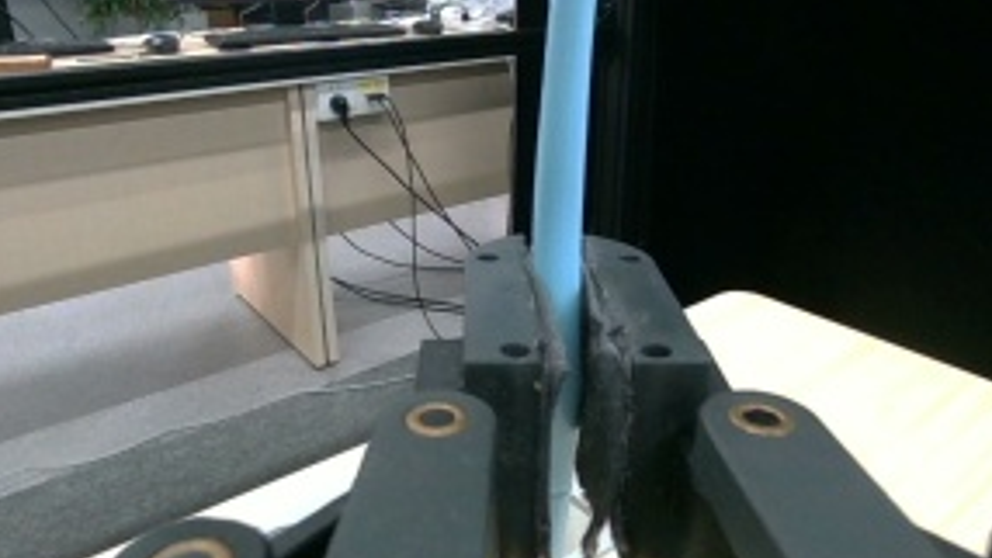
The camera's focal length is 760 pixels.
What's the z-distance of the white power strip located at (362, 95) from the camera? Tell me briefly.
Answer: It's 1.618 metres away.
